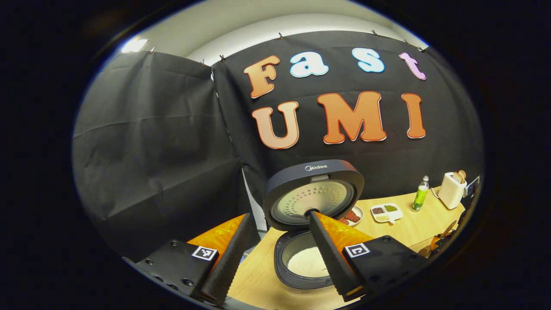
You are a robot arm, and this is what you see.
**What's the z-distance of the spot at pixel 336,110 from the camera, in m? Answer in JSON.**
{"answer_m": 0.671}

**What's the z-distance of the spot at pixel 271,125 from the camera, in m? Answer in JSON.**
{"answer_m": 0.837}

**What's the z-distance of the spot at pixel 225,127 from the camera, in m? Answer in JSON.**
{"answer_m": 1.011}

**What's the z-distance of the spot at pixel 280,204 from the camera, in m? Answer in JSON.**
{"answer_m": 0.288}

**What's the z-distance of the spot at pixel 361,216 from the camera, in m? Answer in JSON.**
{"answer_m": 0.541}

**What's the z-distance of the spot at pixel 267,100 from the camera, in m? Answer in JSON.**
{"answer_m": 0.806}

